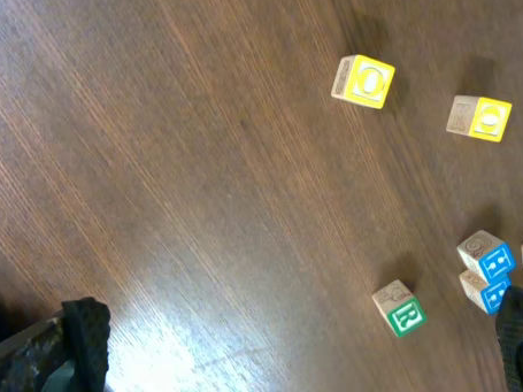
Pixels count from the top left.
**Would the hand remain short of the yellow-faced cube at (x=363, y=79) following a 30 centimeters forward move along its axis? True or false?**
False

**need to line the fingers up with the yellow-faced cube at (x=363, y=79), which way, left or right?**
right

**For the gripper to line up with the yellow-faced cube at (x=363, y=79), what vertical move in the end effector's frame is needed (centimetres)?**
2.5 up

